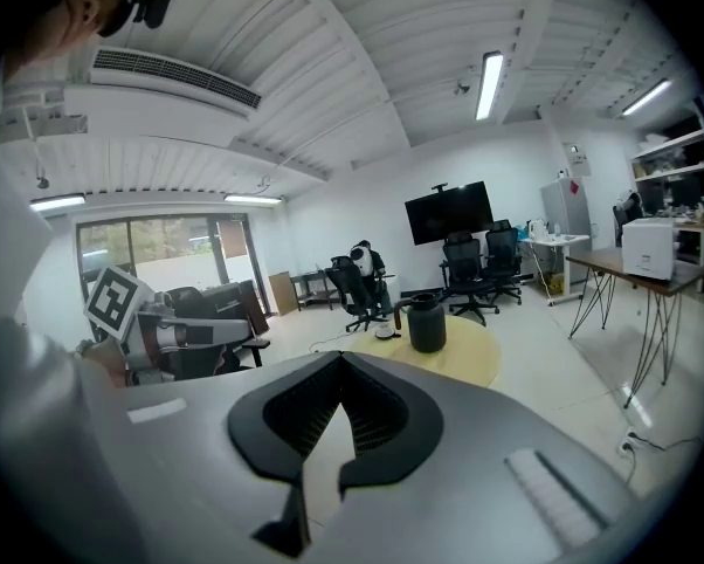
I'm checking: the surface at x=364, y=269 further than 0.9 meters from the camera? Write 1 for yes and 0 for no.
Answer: 1
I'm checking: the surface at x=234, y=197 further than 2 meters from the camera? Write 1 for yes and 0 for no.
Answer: 1
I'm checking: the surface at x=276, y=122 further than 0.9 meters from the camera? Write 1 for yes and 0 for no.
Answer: 1
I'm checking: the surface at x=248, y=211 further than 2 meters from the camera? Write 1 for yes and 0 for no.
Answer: 1
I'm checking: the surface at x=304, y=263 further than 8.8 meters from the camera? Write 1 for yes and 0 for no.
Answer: 0
